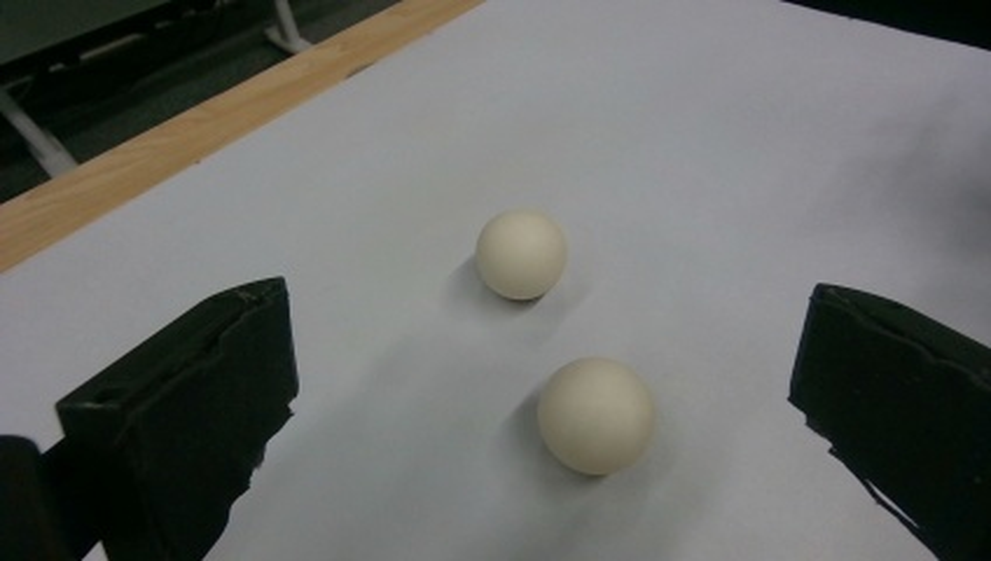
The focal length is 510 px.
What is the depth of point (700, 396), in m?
0.202
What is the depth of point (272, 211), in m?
0.278
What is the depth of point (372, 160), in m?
0.303
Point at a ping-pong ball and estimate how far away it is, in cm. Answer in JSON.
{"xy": [597, 417], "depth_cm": 16.1}
